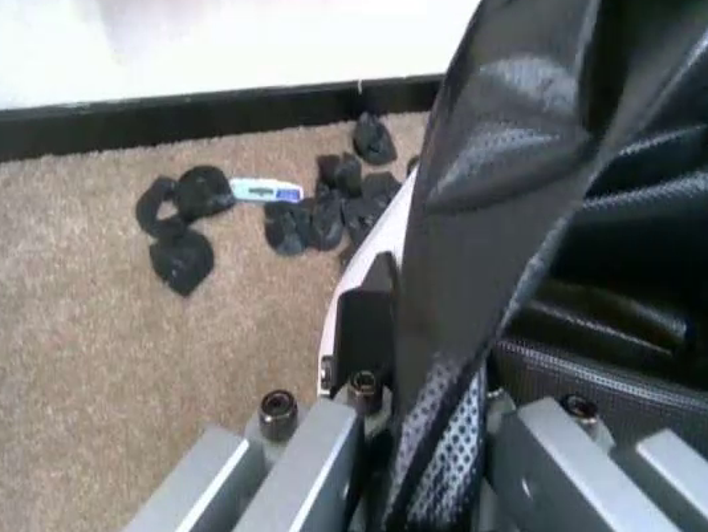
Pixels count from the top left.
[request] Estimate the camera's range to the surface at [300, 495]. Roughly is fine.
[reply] 3 inches
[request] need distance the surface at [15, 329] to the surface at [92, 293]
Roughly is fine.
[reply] 3 inches
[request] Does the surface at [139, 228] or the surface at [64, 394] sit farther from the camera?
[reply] The surface at [139, 228]
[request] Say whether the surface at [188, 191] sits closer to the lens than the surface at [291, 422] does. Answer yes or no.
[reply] No
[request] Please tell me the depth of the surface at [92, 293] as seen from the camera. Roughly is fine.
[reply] 17 inches
